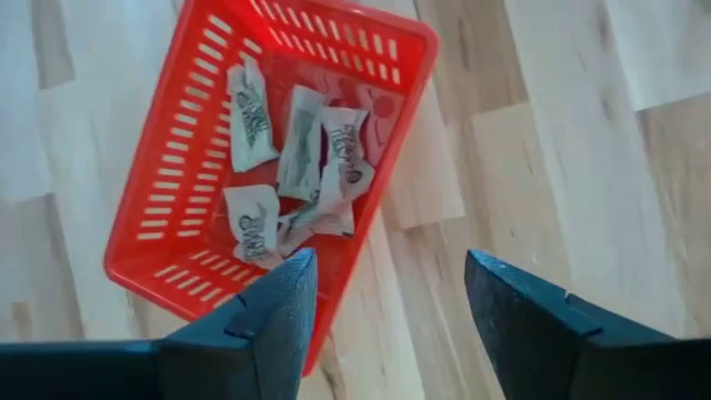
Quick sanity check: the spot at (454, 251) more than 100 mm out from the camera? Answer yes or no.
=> yes
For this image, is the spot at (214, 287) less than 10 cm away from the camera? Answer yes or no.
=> no
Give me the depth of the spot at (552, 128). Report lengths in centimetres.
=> I'd say 18.3 cm.
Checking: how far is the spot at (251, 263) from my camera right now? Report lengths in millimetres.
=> That's 213 mm.
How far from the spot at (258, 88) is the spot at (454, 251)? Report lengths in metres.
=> Around 0.140 m.
